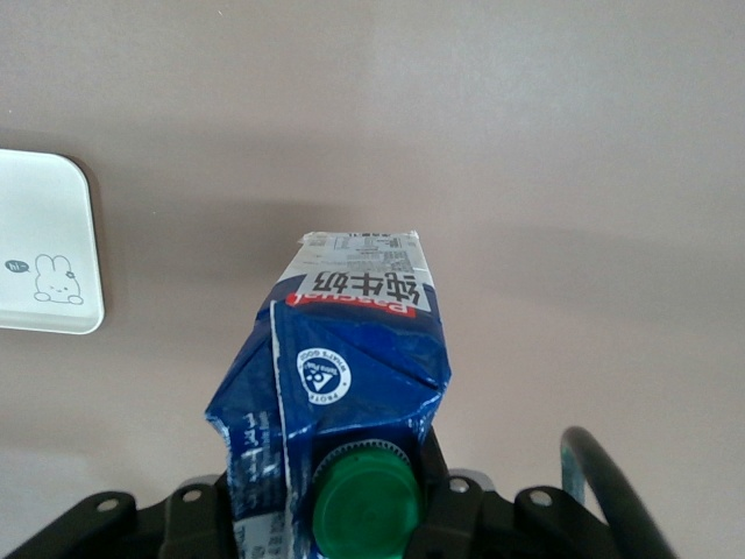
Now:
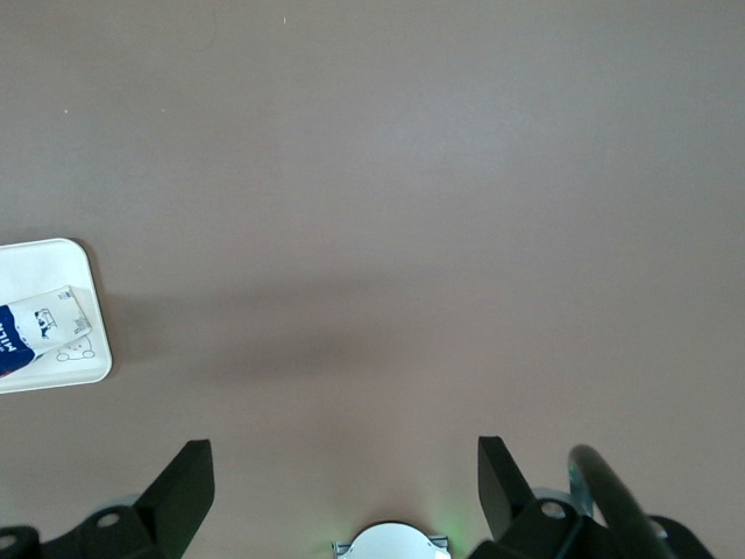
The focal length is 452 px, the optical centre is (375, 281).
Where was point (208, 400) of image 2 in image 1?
[214, 376]
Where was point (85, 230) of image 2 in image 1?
[86, 146]
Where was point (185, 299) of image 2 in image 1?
[207, 262]
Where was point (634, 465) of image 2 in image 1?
hidden
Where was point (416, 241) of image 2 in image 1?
[502, 256]
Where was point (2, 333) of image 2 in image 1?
out of view
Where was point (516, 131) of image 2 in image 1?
[665, 153]
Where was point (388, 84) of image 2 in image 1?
[530, 53]
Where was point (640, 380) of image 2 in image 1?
[687, 447]
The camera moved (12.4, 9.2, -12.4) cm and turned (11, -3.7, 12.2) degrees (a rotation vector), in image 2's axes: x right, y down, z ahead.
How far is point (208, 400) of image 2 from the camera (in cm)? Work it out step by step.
In image 1: (214, 376)
Lens distortion: small
Corrected for the turn = (214, 376) rotated by (-11, 3.7, -12.2) degrees = (270, 499)
Parallax in y = 499 - 400 = 99 px
Pixels from centre = 499 - 281 = 218 px
Depth = (focal length * move down - pixels from centre * move ahead) / parallax = (452 * 9.2 - 218 * (-12.4)) / 99 = (4158.4 - (-2703.2)) / 99 = 6861.6 / 99 = 69.3 cm
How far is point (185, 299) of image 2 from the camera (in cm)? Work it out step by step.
In image 1: (207, 262)
Lens distortion: small
Corrected for the turn = (207, 262) rotated by (-11, 3.7, -12.2) degrees = (246, 381)
Parallax in y = 381 - 299 = 82 px
Pixels from centre = 381 - 281 = 100 px
Depth = (focal length * move down - pixels from centre * move ahead) / parallax = (452 * 9.2 - 100 * (-12.4)) / 82 = (4158.4 - (-1240)) / 82 = 5398.4 / 82 = 65.8 cm
